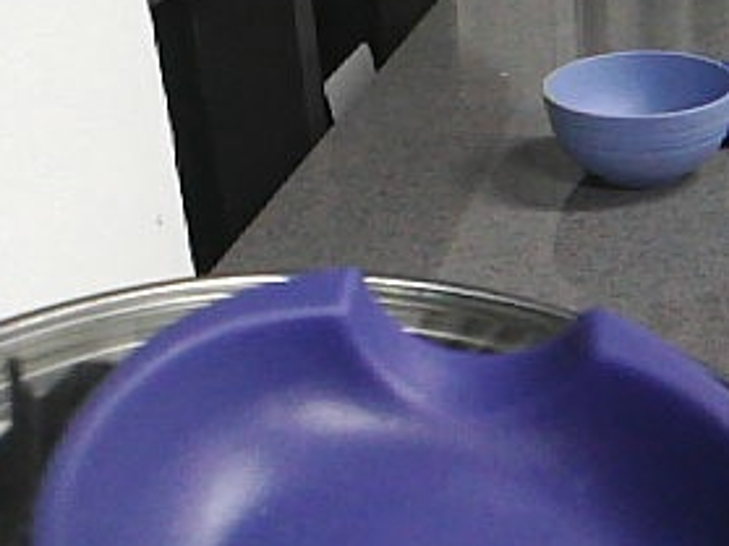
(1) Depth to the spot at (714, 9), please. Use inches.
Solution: It's 52.2 in away.
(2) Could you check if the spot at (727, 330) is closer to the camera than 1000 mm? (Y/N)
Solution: Y
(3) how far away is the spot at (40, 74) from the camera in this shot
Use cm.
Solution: 67.5 cm, roughly.
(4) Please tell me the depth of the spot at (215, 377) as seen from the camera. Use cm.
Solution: About 9.7 cm from the camera.
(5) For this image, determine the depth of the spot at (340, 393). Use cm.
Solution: It's about 10.0 cm away.
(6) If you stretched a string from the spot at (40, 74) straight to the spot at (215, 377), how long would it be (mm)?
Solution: Roughly 610 mm.
